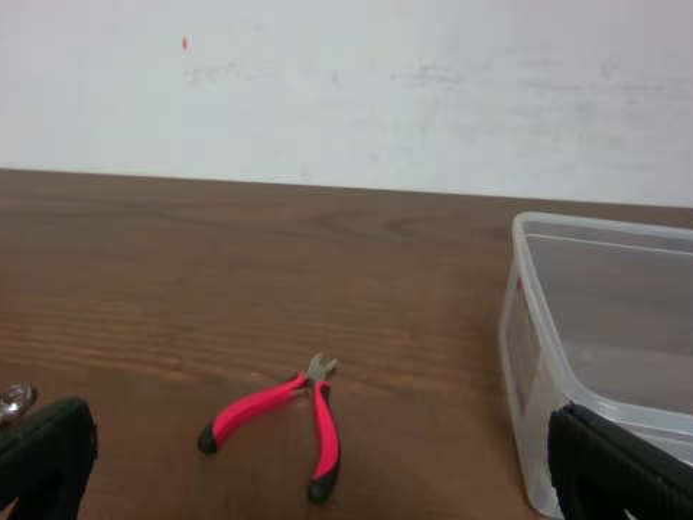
<question>What's the range from the camera to point column 456, row 256 in centimetres? No need to be exact. Number only.</question>
<answer>48</answer>
<question>How far away from the viewer does point column 133, row 20 sit in centimetres? No need to be exact. Number only.</question>
<answer>51</answer>
<question>I'm trying to figure out if point column 345, row 110 or point column 506, row 369 is closer to the camera. Which?</question>
<answer>point column 506, row 369</answer>
<question>Could you check if point column 521, row 338 is closer to the camera than 70cm?</question>
<answer>yes</answer>
<question>For the log: distance between point column 296, row 292 and point column 345, row 110 in centimetres? No need to be exact. Number only.</question>
<answer>25</answer>
<question>In this picture, how far from the camera is point column 296, row 292 in centimetres? No need to be exact. Number only.</question>
<answer>41</answer>
